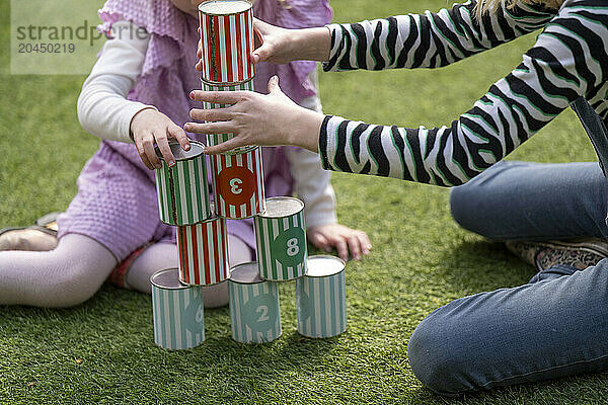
Q1. Compute the real length of the teal striped can @ (281, 239).
A: 0.10 m
B: 0.17 m
A1. A

Q2. Verify: width of the can with number 2 @ (253, 306) > 0.09 m?
A: Yes
B: No
A2. B

Q3. Find the true width of the red and white striped can @ (238, 184).
A: 0.09 m
B: 0.03 m
C: 0.15 m
D: 0.06 m
A3. D

